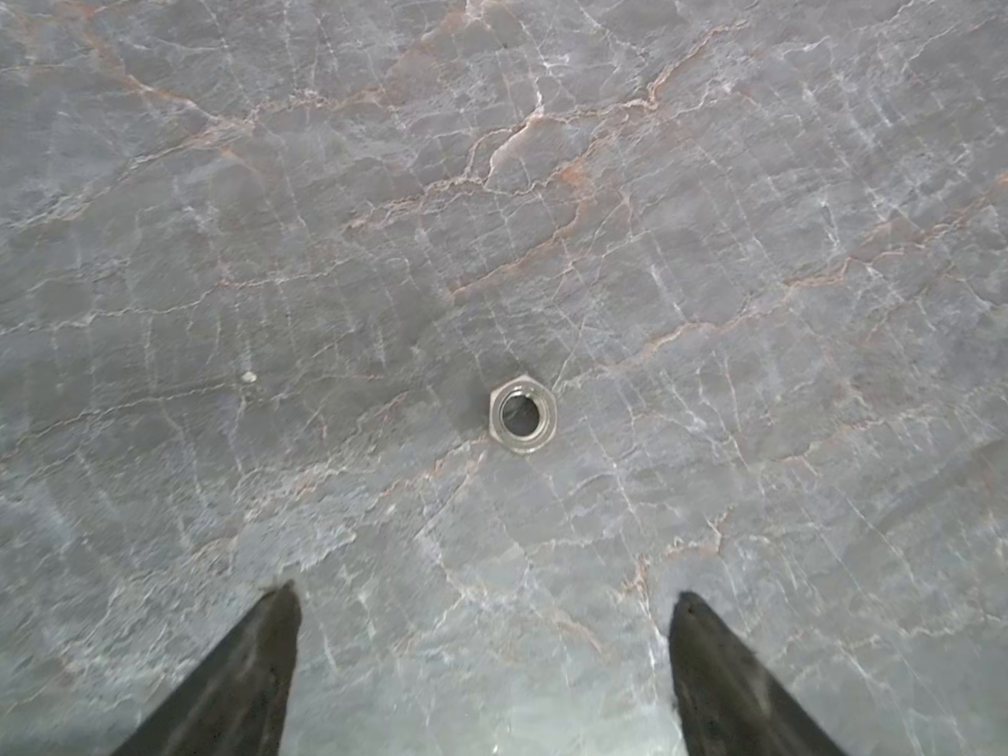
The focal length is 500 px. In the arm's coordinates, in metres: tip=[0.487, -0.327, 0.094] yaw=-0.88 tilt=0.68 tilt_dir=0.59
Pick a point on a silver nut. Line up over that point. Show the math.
Silver nut: pixel (524, 405)
Spot straight below the gripper: (459, 535)
Offset right in the image ≈ 0.023 m
Offset up in the image ≈ 0.042 m
Image right, in the arm's axes = (cos(yaw), sin(yaw)) = (cos(-0.88), sin(-0.88)) = (0.637, -0.771)
Image up, in the arm's axes = (-sin(yaw), cos(yaw)) = (0.771, 0.637)
Move = offset right × image right + offset up × image up = 0.023 × (0.637, -0.771) + 0.042 × (0.771, 0.637) = (0.047, 0.009) m
Goal = tip + move = (0.487, -0.327) + (0.047, 0.009) = (0.534, -0.318) m
Length of the move = √(0.047² + 0.009²) = 0.048 m
Lined up before the move (within 0.02 m)? 0.048 ≥ 0.02, so no
